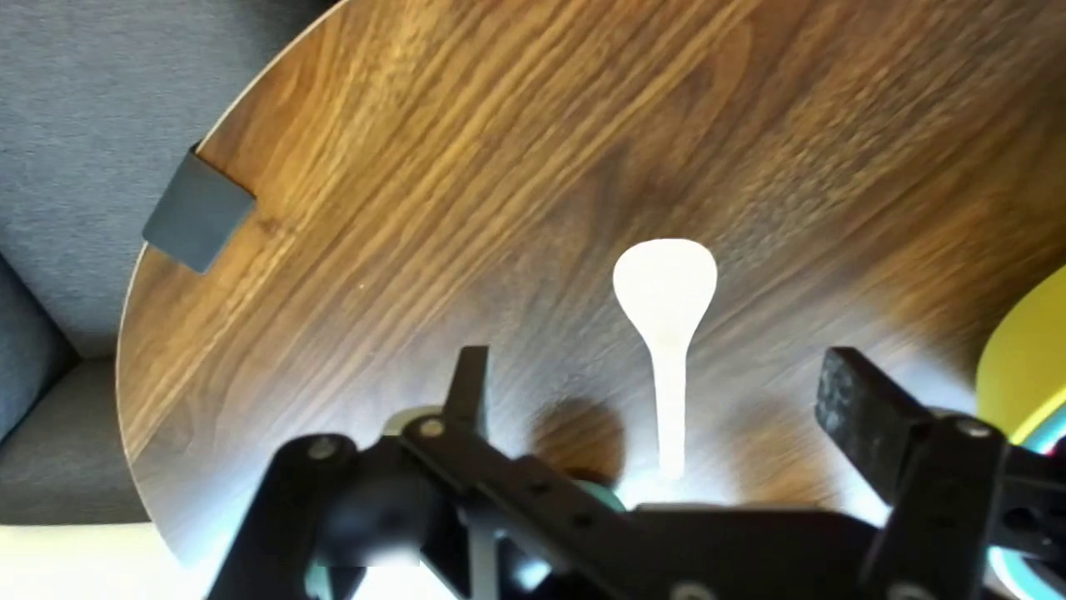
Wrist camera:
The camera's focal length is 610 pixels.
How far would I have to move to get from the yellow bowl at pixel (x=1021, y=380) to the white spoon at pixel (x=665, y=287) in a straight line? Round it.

~0.12 m

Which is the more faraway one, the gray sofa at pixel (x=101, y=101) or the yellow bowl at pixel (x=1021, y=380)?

the gray sofa

